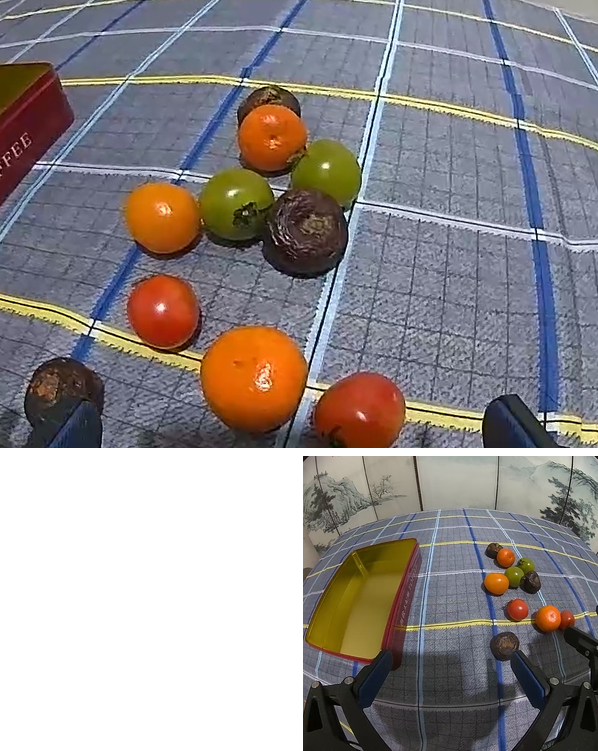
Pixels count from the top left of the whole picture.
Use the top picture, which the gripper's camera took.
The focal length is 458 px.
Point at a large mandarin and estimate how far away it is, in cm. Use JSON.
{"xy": [253, 377], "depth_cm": 15.3}
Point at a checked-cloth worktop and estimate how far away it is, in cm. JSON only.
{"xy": [557, 223], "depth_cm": 22.9}
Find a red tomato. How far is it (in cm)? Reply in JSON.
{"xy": [359, 417], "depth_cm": 14.6}
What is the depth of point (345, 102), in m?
0.305
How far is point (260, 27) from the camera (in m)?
0.394
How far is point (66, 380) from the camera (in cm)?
16.4
